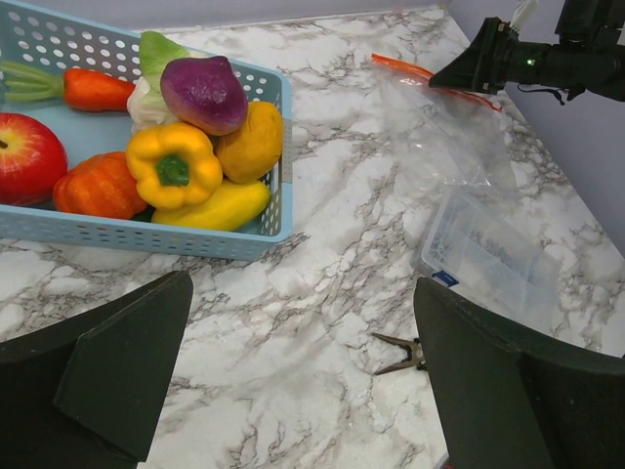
> Compared with the purple vegetable, is the spot at pixel column 147, row 119 farther from the camera? (yes/no)
yes
> Measure the straight-line distance from the red apple at pixel column 24, row 156 to the spot at pixel column 392, row 145. (in metres) Round it.
0.45 m
> Do you see a carrot anywhere? (yes/no)
yes
